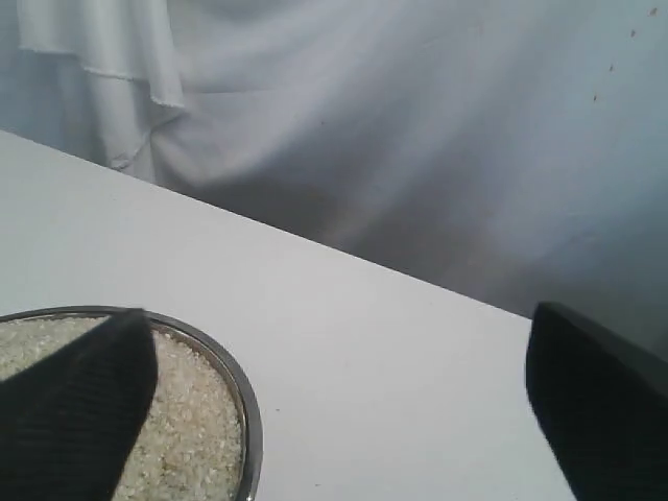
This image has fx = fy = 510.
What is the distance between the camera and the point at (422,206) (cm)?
68.1 centimetres
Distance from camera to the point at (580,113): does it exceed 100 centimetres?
No
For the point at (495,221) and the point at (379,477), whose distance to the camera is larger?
The point at (495,221)
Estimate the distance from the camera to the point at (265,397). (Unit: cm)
32.5 centimetres
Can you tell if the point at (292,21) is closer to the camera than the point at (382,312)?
No
